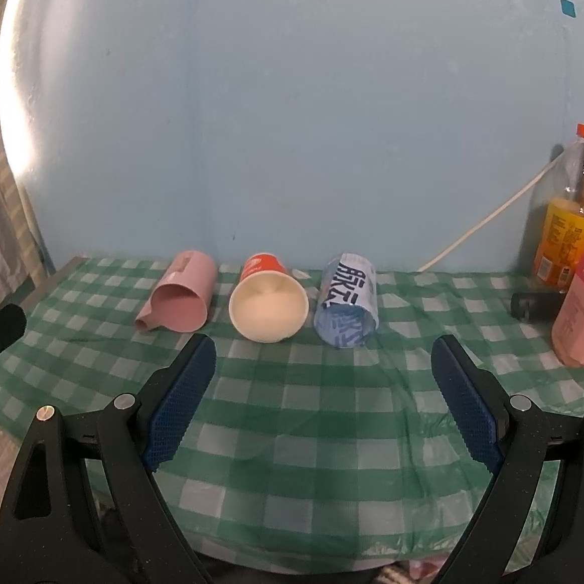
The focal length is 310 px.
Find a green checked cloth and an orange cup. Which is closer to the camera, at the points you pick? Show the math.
Green checked cloth: at (337, 459), depth ≈ 21.4 cm
Orange cup: at (270, 303), depth ≈ 34.4 cm
Comparison: 21.4 < 34.4
Answer: green checked cloth
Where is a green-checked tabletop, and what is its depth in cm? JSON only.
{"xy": [316, 434], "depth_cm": 23.7}
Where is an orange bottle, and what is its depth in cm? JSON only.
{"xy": [568, 229], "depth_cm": 32.6}
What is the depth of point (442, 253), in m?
0.46
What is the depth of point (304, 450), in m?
0.22
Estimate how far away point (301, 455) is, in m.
0.22
